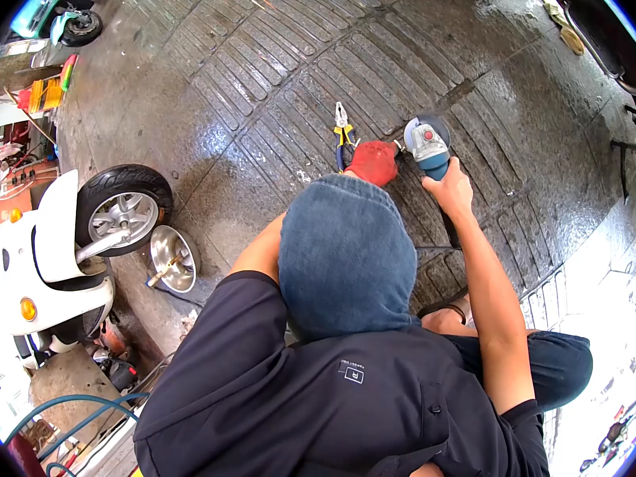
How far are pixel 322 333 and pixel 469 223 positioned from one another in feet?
0.99

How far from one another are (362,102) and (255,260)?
45.6 centimetres

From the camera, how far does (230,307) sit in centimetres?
22.6

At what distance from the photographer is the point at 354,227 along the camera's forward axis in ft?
0.61

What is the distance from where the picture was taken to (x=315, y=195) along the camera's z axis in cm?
21.3

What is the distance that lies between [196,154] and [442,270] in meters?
0.81

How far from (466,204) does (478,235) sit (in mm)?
69

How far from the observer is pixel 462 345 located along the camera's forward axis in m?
0.36

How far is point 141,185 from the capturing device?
550 mm

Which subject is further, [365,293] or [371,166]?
[371,166]

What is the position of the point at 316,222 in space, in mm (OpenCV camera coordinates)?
(-2, -13, 199)

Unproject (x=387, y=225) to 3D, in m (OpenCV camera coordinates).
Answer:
(0.056, -0.010, 0.191)

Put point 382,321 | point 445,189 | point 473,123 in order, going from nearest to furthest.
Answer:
point 382,321 → point 445,189 → point 473,123

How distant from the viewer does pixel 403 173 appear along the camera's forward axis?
1.807 ft

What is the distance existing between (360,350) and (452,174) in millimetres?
358

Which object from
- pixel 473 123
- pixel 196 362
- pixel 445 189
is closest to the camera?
pixel 196 362

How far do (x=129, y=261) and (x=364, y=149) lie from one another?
3.825 feet

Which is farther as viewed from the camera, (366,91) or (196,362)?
(366,91)

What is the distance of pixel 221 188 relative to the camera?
2.289ft

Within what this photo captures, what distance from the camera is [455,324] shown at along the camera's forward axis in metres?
0.50

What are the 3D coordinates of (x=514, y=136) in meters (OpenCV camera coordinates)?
(0.493, -0.254, 0.424)

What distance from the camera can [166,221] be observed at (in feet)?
2.48

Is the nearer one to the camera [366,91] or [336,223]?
[336,223]
